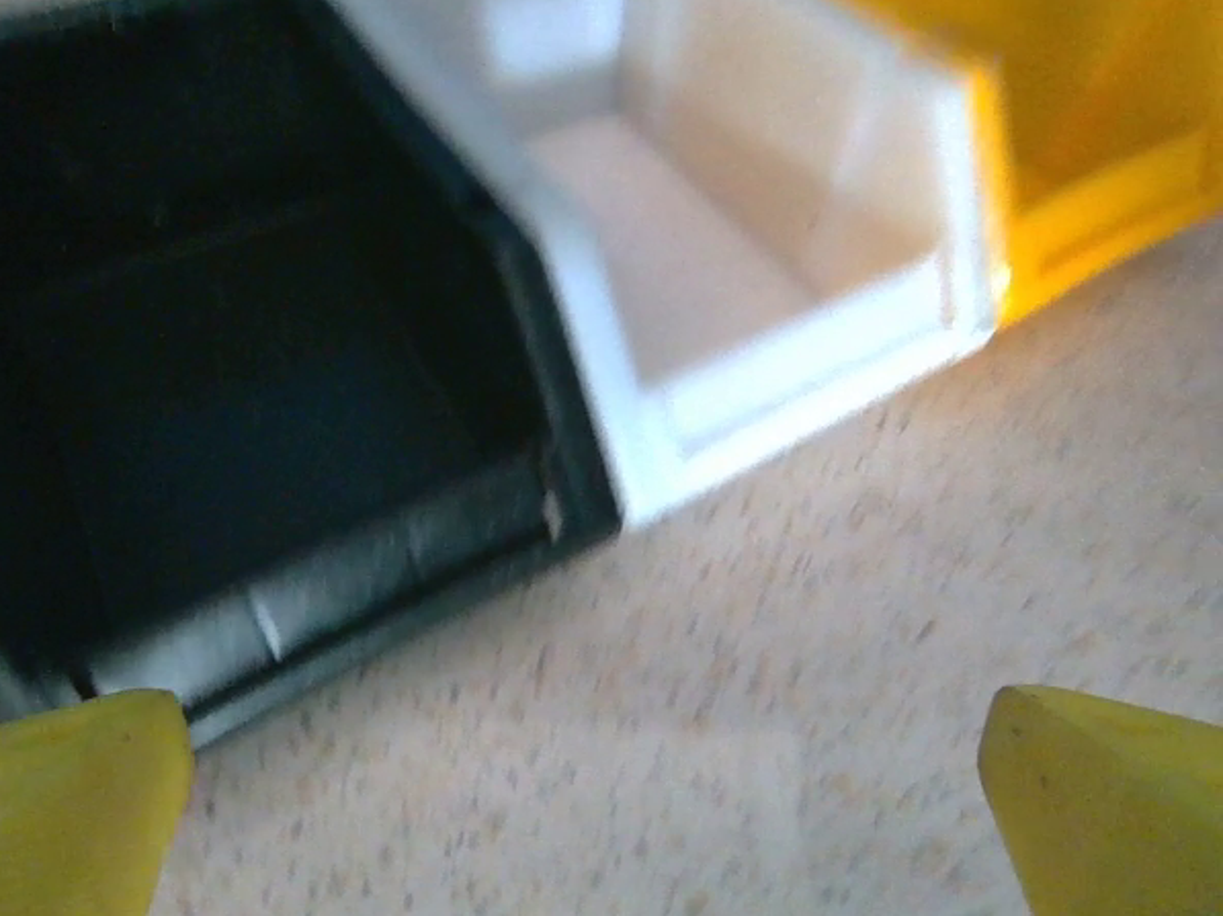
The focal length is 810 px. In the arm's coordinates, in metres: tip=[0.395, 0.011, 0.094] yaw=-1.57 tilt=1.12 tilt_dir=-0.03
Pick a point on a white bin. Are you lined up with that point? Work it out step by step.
White bin: pixel (732, 240)
Where the gripper would land, going straight down: (555, 866)
Error right in the image ≈ 0.059 m
Error up in the image ≈ 0.194 m
Image right, in the arm's axes = (cos(yaw), sin(yaw)) = (cos(-1.57), sin(-1.57)) = (0.001, -1.000)
Image up, in the arm's axes = (-sin(yaw), cos(yaw)) = (1.000, 0.001)
Move = error right · image right + error up · image up = 0.059 · (0.001, -1.000) + 0.194 · (1.000, 0.001) = (0.194, -0.059) m
New position = tip + move = (0.395, 0.011) + (0.194, -0.059) = (0.589, -0.048) m
Distance to move = √(0.194² + (-0.059)²) = 0.203 m
Lined up (within 0.02 m)? 0.203 ≥ 0.02, so no
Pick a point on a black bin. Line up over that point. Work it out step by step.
Black bin: pixel (220, 384)
Where the gripper would land, going straight down: (555, 866)
Error right in the image ≈ -0.097 m
Error up in the image ≈ 0.121 m
Image right, in the arm's axes = (cos(yaw), sin(yaw)) = (cos(-1.57), sin(-1.57)) = (0.001, -1.000)
Image up, in the arm's axes = (-sin(yaw), cos(yaw)) = (1.000, 0.001)
Move = error right · image right + error up · image up = -0.097 · (0.001, -1.000) + 0.121 · (1.000, 0.001) = (0.121, 0.097) m
New position = tip + move = (0.395, 0.011) + (0.121, 0.097) = (0.516, 0.108) m
Distance to move = √(0.121² + 0.097²) = 0.155 m
Already lined up (within 0.02 m)? 0.155 ≥ 0.02, so no
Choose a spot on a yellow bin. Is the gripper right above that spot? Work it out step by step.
Yellow bin: pixel (1060, 76)
Where the gripper would land, going straight down: (555, 866)
Error right in the image ≈ 0.174 m
Error up in the image ≈ 0.242 m
Image right, in the arm's axes = (cos(yaw), sin(yaw)) = (cos(-1.57), sin(-1.57)) = (0.001, -1.000)
Image up, in the arm's axes = (-sin(yaw), cos(yaw)) = (1.000, 0.001)
Move = error right · image right + error up · image up = 0.174 · (0.001, -1.000) + 0.242 · (1.000, 0.001) = (0.242, -0.174) m
New position = tip + move = (0.395, 0.011) + (0.242, -0.174) = (0.637, -0.163) m
Distance to move = √(0.242² + (-0.174)²) = 0.298 m
Lined up (within 0.02 m)? 0.298 ≥ 0.02, so no
